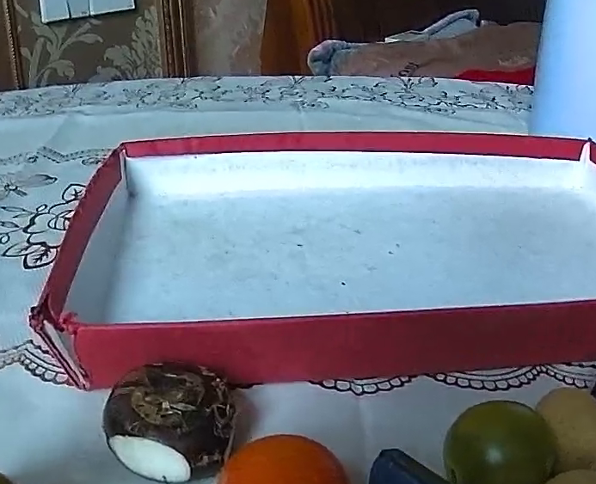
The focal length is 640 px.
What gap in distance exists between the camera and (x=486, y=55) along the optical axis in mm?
1405

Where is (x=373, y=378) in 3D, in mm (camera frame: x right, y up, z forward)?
(30, -51, 243)

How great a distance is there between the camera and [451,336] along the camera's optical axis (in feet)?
0.762

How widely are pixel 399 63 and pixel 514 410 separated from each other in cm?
109.0

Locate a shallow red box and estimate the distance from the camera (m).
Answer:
(419, 344), 0.233 m

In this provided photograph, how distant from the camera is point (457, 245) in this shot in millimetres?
341

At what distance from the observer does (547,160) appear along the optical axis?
0.417m

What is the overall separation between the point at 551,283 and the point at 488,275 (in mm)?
34

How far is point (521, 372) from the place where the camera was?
0.815 ft

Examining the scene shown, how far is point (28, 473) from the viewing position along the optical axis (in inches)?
7.35

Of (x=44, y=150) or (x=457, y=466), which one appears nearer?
(x=457, y=466)

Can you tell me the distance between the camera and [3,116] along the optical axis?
23.05 inches

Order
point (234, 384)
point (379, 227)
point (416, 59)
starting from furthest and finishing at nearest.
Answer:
point (416, 59)
point (379, 227)
point (234, 384)

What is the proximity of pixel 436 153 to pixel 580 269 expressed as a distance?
0.125m

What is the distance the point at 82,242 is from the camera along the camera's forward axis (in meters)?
0.284

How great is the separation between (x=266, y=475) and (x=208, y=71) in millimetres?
1242

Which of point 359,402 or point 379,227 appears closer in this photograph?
point 359,402

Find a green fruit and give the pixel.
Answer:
(498,446)

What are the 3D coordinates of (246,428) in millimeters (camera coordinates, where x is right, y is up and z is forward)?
(-17, -64, 215)

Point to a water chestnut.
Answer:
[170, 432]
